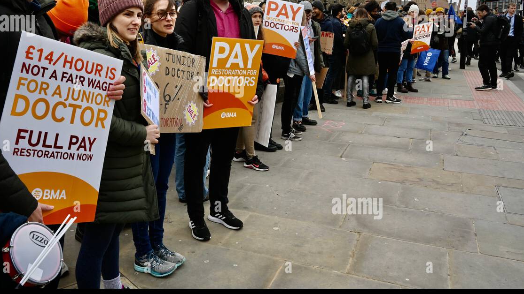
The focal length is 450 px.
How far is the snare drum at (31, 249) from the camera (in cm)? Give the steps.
Opposite edges: (32, 222), (32, 286)
Physical size ≈ 23.9 cm
Size in the image = 286 − 222 = 64 px
Distance = focal length × physical size / size in the image = 450 × 23.9 / 64 = 168.0 cm
